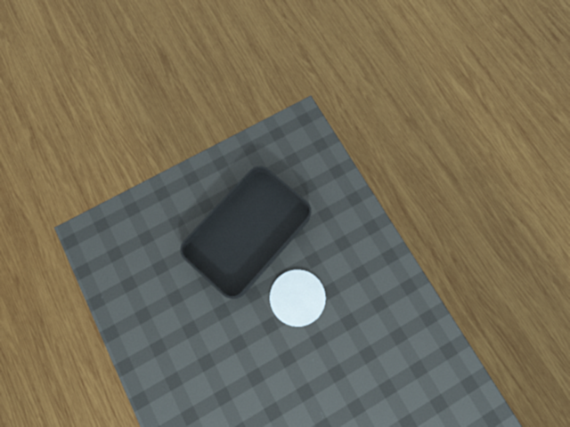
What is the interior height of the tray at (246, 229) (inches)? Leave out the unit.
1.0
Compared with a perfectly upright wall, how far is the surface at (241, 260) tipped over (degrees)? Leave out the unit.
90
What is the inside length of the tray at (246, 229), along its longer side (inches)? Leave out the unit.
8.0
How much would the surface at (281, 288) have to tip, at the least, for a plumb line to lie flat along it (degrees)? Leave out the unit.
90
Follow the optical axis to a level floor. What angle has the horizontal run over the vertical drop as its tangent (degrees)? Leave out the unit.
13
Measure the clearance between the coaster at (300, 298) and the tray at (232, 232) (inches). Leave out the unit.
1.0
